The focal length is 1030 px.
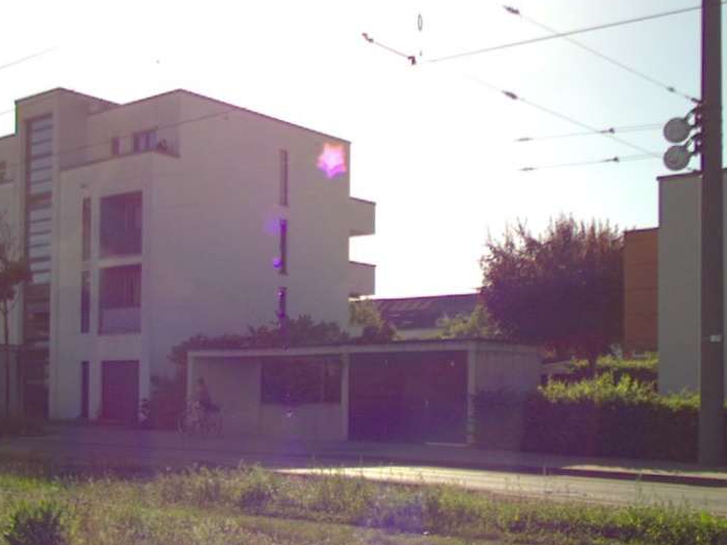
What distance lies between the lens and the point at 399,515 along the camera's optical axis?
10617mm

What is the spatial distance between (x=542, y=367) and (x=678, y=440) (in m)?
5.74

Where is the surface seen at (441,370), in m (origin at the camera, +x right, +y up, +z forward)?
(1.88, -2.37, 25.39)

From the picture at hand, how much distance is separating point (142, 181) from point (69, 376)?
8.17 metres

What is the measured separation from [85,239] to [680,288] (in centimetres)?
2331

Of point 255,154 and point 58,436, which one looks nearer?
point 58,436

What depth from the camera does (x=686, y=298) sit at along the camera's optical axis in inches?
1012

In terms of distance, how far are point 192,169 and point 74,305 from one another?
7.01 metres

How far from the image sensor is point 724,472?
19.7m

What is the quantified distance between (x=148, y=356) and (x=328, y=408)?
22.5 ft

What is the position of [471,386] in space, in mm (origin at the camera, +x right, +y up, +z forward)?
(2560, -2676, 24828)

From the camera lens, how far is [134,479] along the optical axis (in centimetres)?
1613

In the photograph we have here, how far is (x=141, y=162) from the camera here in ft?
124

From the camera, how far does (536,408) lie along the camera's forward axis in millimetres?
23509

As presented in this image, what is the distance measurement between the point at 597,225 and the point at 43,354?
22278mm

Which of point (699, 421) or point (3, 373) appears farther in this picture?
point (3, 373)

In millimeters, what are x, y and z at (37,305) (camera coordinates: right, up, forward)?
(-13835, -1381, 42491)

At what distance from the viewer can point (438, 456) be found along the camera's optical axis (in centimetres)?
2353

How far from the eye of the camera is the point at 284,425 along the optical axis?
34.6 metres

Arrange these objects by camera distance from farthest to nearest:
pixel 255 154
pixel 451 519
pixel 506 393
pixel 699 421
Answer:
pixel 255 154, pixel 506 393, pixel 699 421, pixel 451 519

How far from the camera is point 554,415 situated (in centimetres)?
2325

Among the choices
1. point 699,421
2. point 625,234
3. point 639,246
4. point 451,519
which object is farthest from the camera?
point 625,234

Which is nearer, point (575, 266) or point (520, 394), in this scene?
point (520, 394)
